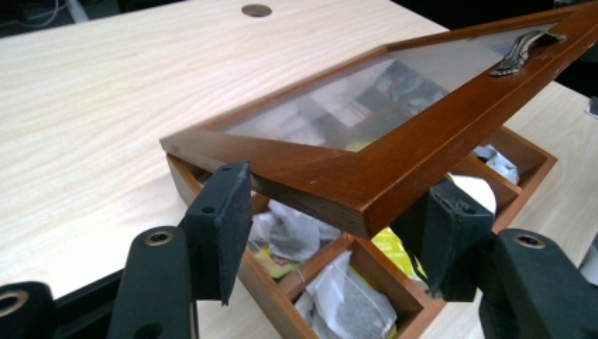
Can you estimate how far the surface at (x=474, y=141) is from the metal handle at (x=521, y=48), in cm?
7.9cm

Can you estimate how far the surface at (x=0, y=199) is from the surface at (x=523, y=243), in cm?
33.4cm

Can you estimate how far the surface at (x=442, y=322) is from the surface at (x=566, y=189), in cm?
20.9cm

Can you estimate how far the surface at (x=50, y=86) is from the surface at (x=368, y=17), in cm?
46.6cm

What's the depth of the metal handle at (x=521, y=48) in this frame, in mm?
135mm

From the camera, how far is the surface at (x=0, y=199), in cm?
24.1cm

